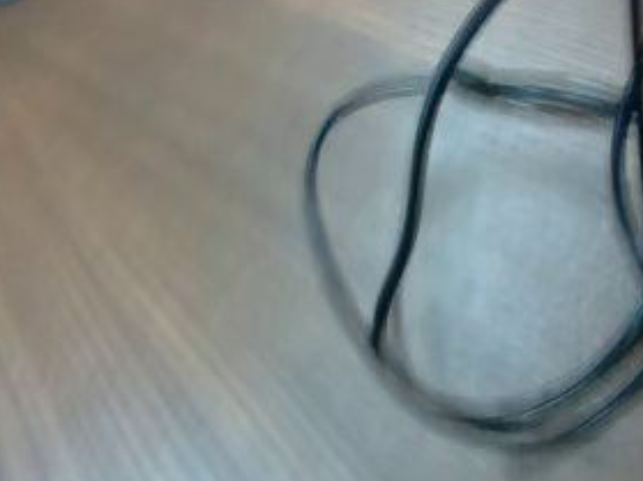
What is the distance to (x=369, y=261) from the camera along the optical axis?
0.263 metres

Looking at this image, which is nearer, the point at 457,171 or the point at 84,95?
the point at 457,171

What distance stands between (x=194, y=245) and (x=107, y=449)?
0.088 m

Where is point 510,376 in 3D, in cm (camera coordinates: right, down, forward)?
(5.5, 4.0, 22.0)

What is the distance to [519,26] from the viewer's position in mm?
263

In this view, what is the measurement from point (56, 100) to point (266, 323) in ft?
0.737

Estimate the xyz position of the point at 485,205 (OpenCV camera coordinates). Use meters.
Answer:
(0.054, -0.012, 0.245)

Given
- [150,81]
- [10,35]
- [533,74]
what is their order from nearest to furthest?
[533,74] < [150,81] < [10,35]

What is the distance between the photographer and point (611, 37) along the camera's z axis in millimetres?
241

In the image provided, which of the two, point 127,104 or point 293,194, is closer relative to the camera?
point 293,194

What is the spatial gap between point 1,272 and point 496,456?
0.922 feet

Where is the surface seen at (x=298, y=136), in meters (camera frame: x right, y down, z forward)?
(-0.009, -0.043, 0.305)

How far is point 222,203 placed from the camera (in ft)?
1.035

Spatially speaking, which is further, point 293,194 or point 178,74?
point 178,74

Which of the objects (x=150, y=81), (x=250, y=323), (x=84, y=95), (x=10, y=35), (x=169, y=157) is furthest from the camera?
(x=10, y=35)

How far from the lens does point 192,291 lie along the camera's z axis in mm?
306

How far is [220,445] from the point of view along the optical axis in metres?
0.270

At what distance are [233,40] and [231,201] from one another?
0.292 feet

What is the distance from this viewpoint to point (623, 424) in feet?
0.651

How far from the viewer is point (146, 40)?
0.395m

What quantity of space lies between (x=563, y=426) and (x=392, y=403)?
0.178ft

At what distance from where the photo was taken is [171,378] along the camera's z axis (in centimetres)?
29.5

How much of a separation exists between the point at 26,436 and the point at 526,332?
0.740ft
